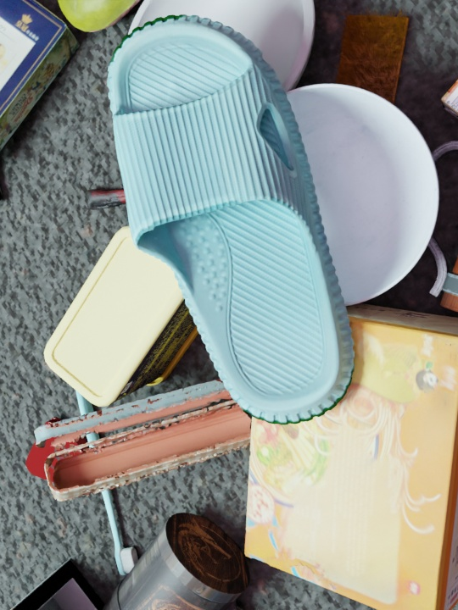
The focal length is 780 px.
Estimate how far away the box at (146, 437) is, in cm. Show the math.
Edges: (27, 469), (245, 412)
Physical span ≈ 17.1 cm
Span in the image = √((245 - 27)² + (469 - 412)²) = 225 px
Distance from the camera = focal length × physical span / span in the image = 780 × 17.1 / 225 = 59.3 cm
